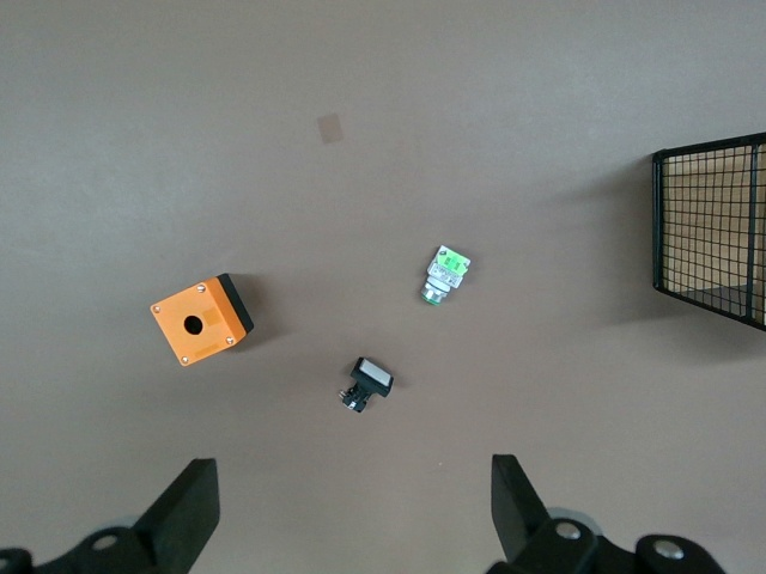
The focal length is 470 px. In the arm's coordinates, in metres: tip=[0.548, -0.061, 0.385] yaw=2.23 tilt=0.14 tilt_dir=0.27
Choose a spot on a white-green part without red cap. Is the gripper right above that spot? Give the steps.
White-green part without red cap: pixel (448, 268)
Spot straight below the gripper: (395, 272)
Gap right in the picture ~ 0.060 m
Gap up in the picture ~ 0.008 m
Picture right, in the arm's axes = (cos(yaw), sin(yaw)) = (cos(2.23), sin(2.23)) = (-0.612, 0.790)
Picture up, in the arm's axes = (-sin(yaw), cos(yaw)) = (-0.790, -0.612)
Move = gap right * picture right + gap up * picture up = 0.060 * (-0.612, 0.790) + 0.008 * (-0.790, -0.612) = (-0.043, 0.043) m
Target = tip + move = (0.548, -0.061) + (-0.043, 0.043) = (0.505, -0.018) m
Length of the move = sqrt((-0.043)**2 + 0.043**2) = 0.061 m
Lined up (within 0.02 m)? 0.061 >= 0.02, so no
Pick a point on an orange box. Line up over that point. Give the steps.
Orange box: pixel (204, 319)
Spot straight below the gripper: (395, 272)
Gap right in the picture ~ -0.207 m
Gap up in the picture ~ -0.038 m
Picture right, in the arm's axes = (cos(yaw), sin(yaw)) = (cos(2.23), sin(2.23)) = (-0.612, 0.790)
Picture up, in the arm's axes = (-sin(yaw), cos(yaw)) = (-0.790, -0.612)
Move = gap right * picture right + gap up * picture up = -0.207 * (-0.612, 0.790) + (-0.038) * (-0.790, -0.612) = (0.157, -0.140) m
Target = tip + move = (0.548, -0.061) + (0.157, -0.140) = (0.705, -0.201) m
Length of the move = sqrt(0.157**2 + (-0.140)**2) = 0.210 m
Already lined up (within 0.02 m)? 0.210 >= 0.02, so no
